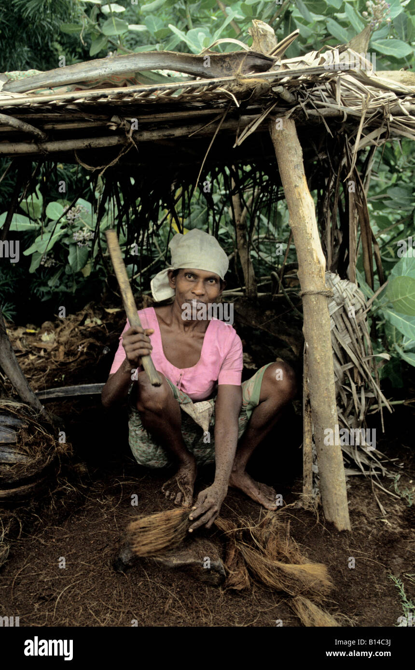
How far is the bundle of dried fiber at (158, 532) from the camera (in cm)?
210.2
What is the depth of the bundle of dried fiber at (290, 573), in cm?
210.9
